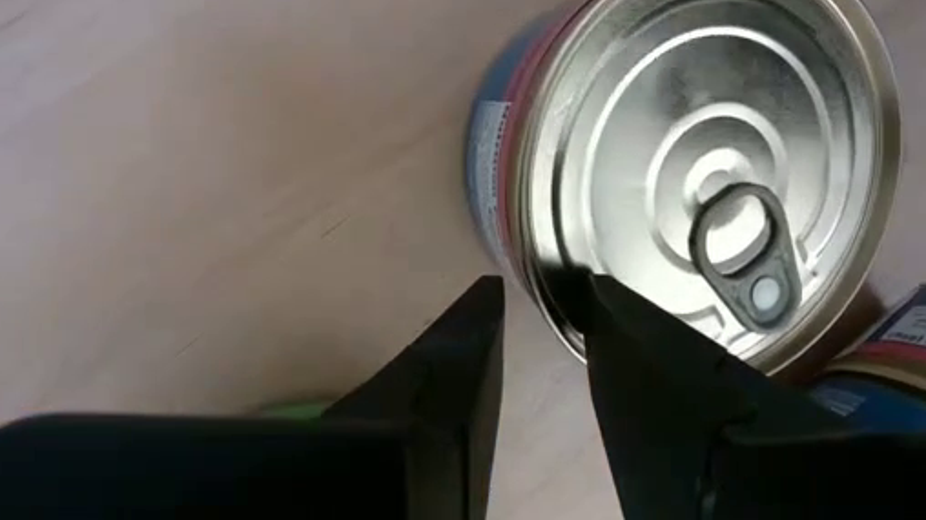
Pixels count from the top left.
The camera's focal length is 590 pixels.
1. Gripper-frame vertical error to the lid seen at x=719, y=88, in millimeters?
Go 37 millimeters up.
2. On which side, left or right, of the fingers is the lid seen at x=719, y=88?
Pretty sure it's right.
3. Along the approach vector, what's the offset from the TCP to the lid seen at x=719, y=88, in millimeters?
Approximately 11 millimeters.
